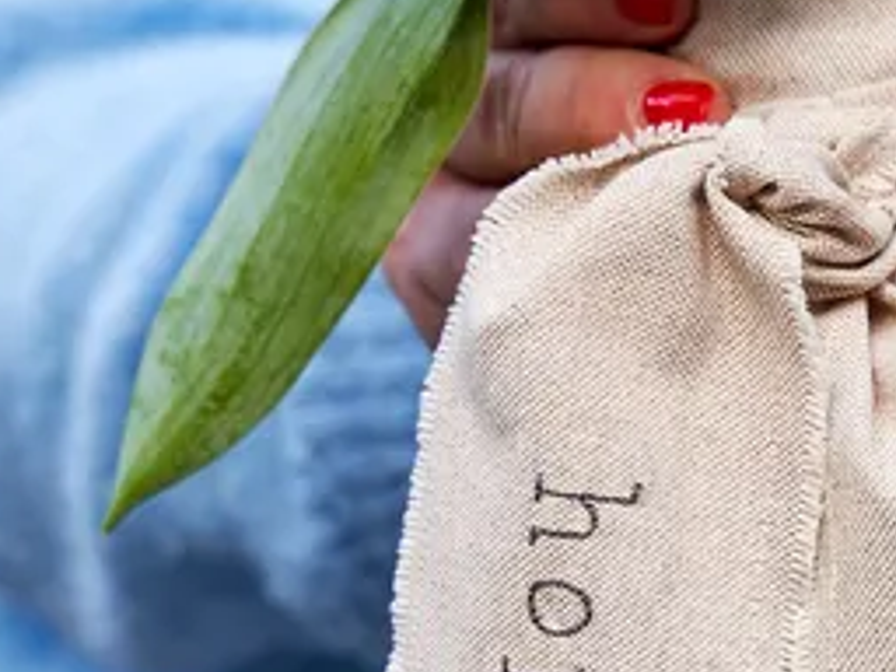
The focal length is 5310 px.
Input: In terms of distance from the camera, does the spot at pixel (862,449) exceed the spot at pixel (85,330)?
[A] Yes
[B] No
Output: B
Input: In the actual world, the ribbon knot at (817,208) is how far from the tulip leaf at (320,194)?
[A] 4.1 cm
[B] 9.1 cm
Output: B
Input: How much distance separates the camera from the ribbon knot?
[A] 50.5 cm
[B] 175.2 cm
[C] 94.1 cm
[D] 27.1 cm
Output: C
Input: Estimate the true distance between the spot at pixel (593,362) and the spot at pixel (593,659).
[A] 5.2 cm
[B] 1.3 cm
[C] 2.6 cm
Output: A
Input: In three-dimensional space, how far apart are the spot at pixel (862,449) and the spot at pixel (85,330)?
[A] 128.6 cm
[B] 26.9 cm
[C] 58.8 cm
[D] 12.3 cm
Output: B
